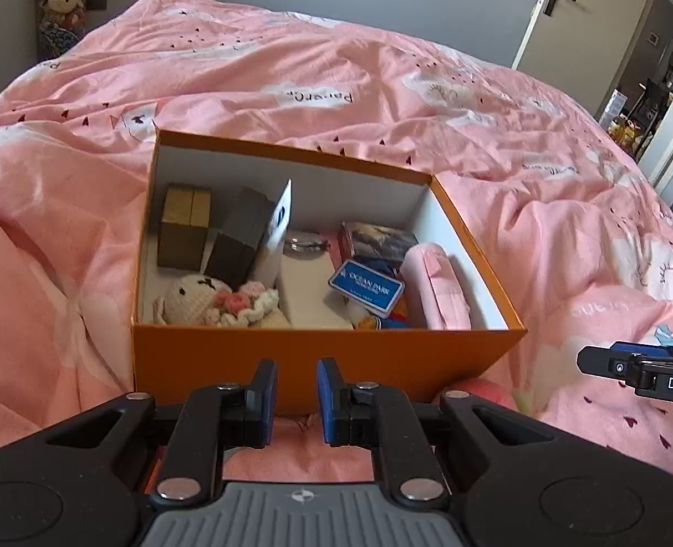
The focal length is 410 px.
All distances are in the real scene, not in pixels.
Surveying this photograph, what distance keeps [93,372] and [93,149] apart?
0.292m

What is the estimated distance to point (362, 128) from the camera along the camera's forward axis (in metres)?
0.644

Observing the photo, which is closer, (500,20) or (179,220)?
(179,220)

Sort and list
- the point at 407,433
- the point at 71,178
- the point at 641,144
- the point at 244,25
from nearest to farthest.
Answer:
1. the point at 407,433
2. the point at 71,178
3. the point at 244,25
4. the point at 641,144

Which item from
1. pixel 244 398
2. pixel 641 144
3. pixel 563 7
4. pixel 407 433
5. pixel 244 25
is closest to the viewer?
pixel 407 433

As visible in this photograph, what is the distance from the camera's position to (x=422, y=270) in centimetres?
37.8

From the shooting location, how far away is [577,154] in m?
0.934

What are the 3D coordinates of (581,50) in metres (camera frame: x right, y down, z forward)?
(1.476, -1.289, 1.859)

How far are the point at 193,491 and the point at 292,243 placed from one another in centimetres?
36.2

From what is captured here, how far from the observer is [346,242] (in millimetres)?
432

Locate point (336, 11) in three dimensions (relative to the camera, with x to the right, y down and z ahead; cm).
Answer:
(2.5, -133.9, 182.0)

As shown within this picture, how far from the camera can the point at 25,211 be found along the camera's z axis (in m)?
0.285

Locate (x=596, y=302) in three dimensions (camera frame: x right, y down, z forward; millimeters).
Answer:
(339, 38, 461)

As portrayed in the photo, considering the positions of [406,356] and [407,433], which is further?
[406,356]

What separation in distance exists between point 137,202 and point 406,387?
0.318 meters

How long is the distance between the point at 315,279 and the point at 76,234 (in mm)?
228

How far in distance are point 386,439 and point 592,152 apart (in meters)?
1.197

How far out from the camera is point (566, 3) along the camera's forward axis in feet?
5.407

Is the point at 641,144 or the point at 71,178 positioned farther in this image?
the point at 641,144

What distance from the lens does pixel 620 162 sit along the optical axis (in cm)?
105.2

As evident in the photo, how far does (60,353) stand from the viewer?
0.913ft

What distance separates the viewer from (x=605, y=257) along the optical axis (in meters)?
0.520

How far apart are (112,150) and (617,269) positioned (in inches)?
29.21
